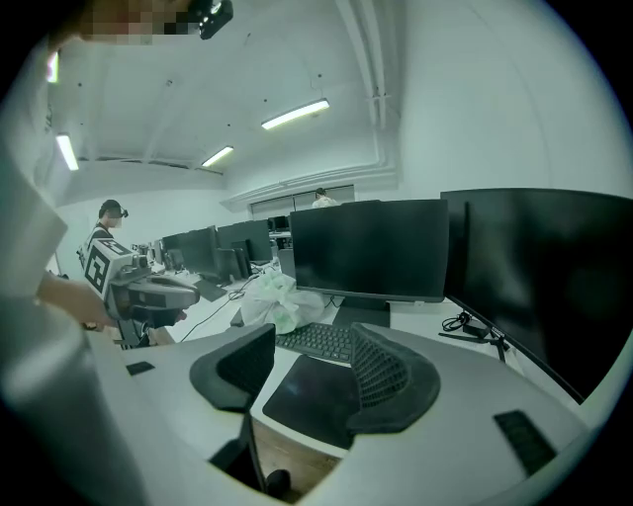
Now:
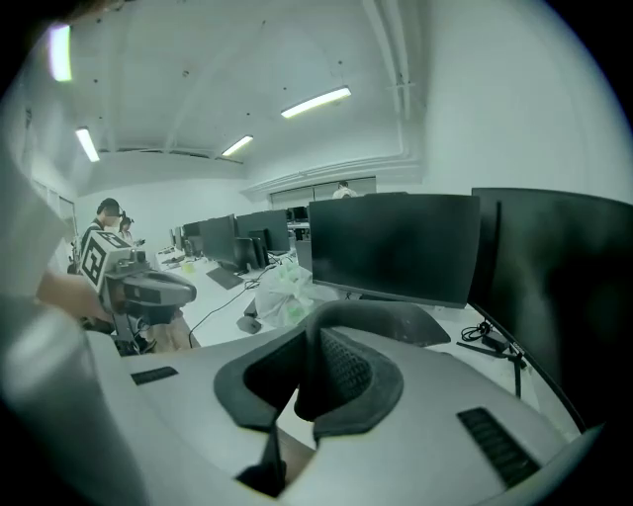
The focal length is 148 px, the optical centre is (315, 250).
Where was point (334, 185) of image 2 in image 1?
[313, 194]
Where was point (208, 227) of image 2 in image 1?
[188, 240]
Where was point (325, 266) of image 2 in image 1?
[308, 272]
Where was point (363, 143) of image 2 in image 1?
[341, 153]
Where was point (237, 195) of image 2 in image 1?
[217, 205]
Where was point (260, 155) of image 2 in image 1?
[240, 166]
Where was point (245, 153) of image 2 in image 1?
[225, 164]
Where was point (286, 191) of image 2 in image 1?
[266, 201]
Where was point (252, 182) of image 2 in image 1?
[232, 192]
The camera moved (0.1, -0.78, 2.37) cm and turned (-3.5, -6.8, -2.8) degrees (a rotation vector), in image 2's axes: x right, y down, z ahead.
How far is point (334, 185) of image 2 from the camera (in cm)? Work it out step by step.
Match in image 1: (313, 194)
Lens distortion: small
Without the rotation = (313, 194) rotated by (3.5, 6.8, 2.8) degrees = (334, 183)
Parallax in y = 183 − 185 = -2 px, too small to triangulate
Estimated depth ≈ 366.4 cm
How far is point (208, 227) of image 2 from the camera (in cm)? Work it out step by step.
Match in image 1: (188, 240)
Lens distortion: too large to triangulate
Estimated depth ≈ 102.3 cm
